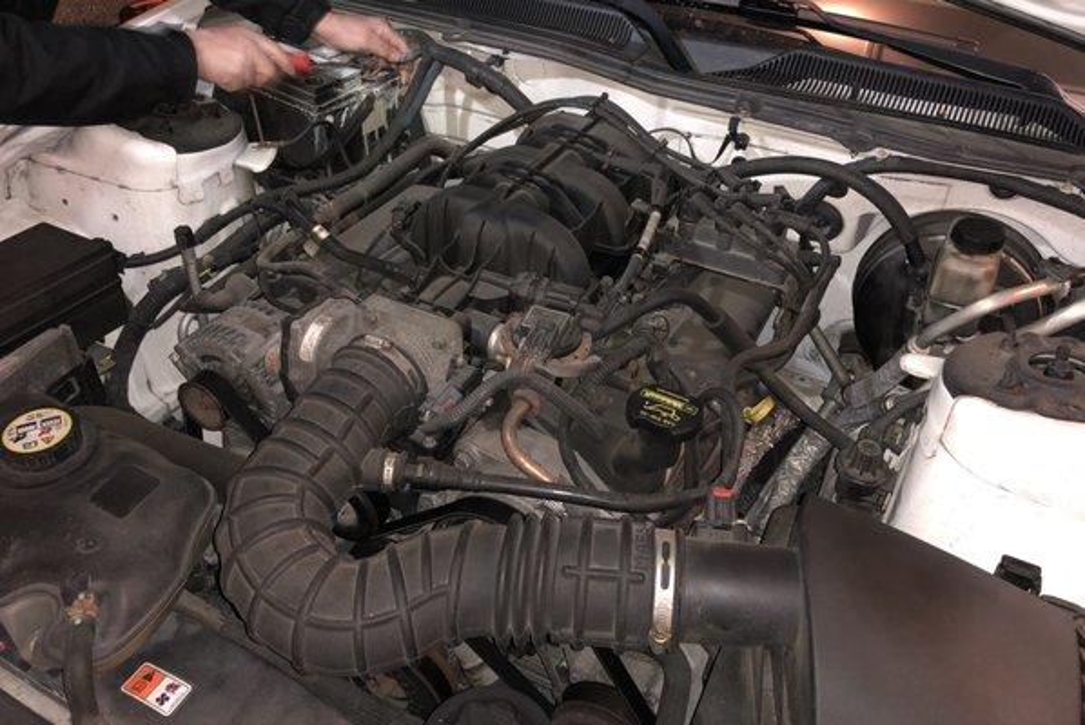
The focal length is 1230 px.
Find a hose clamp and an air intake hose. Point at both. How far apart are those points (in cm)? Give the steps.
Hose clamp: pixel (664, 589), depth ≈ 89.1 cm
Air intake hose: pixel (461, 557), depth ≈ 91.6 cm
Difference across the image ≈ 15.0 cm
Depth difference = 91.6 − 89.1 = 2.5 cm
Total distance = √(difference across the image² + depth difference²) = √(15.0² + 2.5²) = 15.2 cm
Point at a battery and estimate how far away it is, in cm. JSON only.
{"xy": [325, 109], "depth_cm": 135.5}
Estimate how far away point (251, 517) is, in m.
0.956
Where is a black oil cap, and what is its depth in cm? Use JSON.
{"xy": [664, 414], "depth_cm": 104.7}
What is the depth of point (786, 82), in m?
1.399
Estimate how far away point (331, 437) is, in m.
0.995
